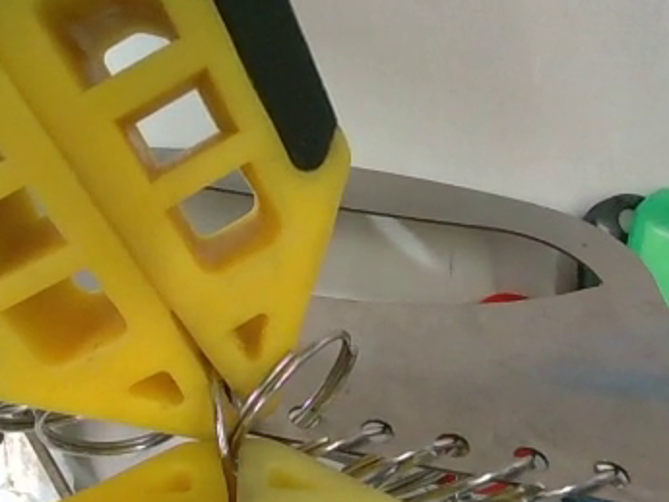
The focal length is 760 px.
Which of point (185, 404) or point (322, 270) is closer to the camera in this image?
point (185, 404)

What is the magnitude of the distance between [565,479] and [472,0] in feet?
0.38

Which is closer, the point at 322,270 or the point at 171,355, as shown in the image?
the point at 171,355

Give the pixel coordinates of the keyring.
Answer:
[615,369]

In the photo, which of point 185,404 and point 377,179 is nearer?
point 185,404

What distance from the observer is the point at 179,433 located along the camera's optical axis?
90 millimetres

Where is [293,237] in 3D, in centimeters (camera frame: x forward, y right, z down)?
(8.2, -0.4, -0.1)

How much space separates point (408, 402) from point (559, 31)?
110 millimetres

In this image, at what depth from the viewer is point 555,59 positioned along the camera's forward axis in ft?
0.59

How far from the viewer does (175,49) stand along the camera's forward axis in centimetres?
6.8

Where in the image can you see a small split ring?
[295,363]

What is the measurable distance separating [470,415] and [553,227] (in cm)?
7.1

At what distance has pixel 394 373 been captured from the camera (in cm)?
11.0

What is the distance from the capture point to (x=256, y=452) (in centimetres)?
8.7

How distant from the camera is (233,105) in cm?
7.2

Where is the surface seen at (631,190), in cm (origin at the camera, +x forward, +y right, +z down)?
(17.3, 6.3, -1.3)

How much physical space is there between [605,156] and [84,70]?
13.3 cm

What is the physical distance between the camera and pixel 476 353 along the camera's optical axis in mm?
116

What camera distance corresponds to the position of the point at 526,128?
0.575 feet
